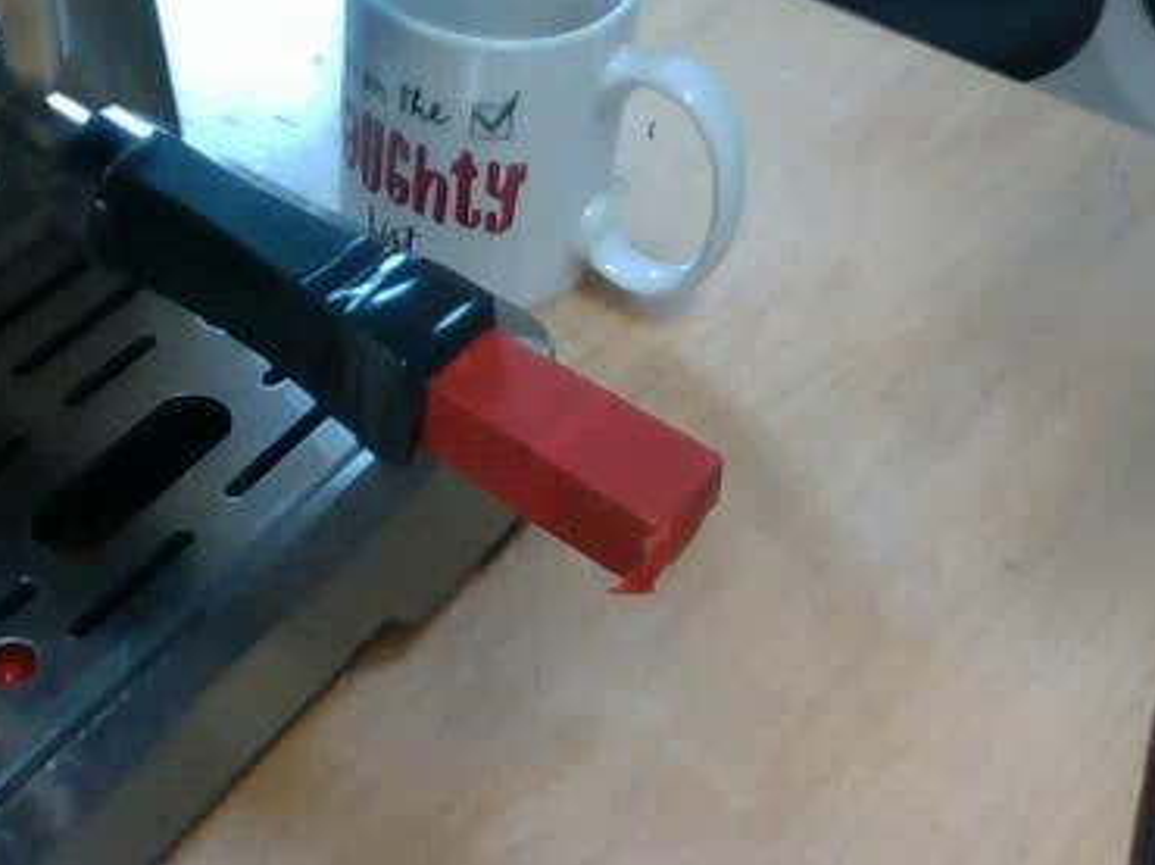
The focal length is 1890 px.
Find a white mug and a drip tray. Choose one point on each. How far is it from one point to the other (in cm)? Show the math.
White mug: pixel (491, 64), depth ≈ 49.0 cm
Drip tray: pixel (39, 544), depth ≈ 40.7 cm
Gap in the image plane ≈ 15.4 cm
Depth gap = 49.0 − 40.7 = 8.3 cm
Straight-line distance = √(gap in the image plane² + depth gap²) = √(15.4² + 8.3²) = 17.5 cm
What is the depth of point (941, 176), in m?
0.62
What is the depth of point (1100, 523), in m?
0.51
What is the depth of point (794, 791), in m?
0.44
